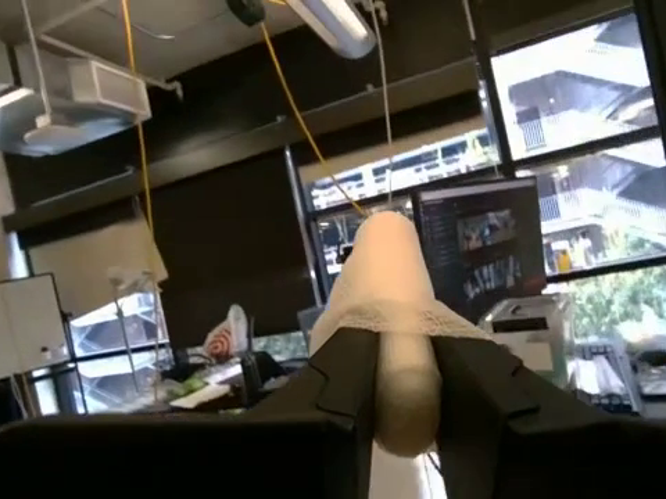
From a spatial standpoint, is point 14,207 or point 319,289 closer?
point 319,289

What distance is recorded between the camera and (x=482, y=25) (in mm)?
3021

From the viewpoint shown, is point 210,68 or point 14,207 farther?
point 14,207

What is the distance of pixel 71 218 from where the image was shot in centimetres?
422.2

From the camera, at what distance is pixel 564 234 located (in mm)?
3001

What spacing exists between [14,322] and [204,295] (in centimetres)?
164.5

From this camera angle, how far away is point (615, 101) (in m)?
2.834

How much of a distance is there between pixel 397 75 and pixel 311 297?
5.815 feet

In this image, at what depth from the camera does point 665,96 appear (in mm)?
504

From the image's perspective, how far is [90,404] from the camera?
4.193 m

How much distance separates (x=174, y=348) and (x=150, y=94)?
7.183 ft

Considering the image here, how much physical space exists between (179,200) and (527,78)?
2.880m

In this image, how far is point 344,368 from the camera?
0.073 m

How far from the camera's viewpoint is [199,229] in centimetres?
382.3

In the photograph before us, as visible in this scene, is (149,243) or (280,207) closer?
(280,207)

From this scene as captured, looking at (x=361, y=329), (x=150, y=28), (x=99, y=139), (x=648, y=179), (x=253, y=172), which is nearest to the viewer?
(x=361, y=329)

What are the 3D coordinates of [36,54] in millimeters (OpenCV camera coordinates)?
(-1832, -1207, 2863)

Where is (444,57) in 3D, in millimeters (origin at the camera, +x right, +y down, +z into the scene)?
(787, -1351, 3121)

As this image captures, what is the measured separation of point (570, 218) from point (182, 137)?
3.108 m

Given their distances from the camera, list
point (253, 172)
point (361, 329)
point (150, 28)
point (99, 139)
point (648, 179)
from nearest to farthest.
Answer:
point (361, 329) → point (648, 179) → point (150, 28) → point (253, 172) → point (99, 139)

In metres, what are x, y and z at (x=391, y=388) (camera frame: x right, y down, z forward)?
(0.011, 0.026, 0.083)

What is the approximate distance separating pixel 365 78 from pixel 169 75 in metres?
1.689

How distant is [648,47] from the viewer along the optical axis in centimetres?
51.1
